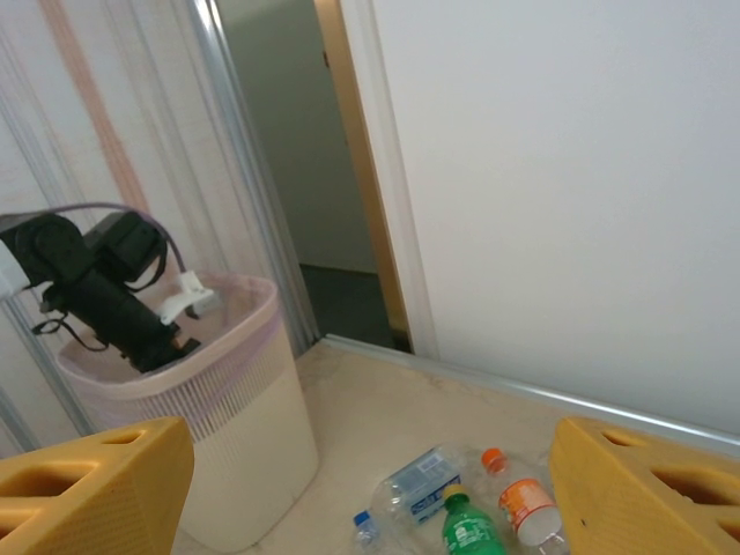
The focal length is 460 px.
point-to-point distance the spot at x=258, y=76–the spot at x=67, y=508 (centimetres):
327.4
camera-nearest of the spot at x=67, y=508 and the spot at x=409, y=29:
spot at x=67, y=508
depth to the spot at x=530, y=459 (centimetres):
62.9
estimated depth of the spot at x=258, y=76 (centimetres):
297.5
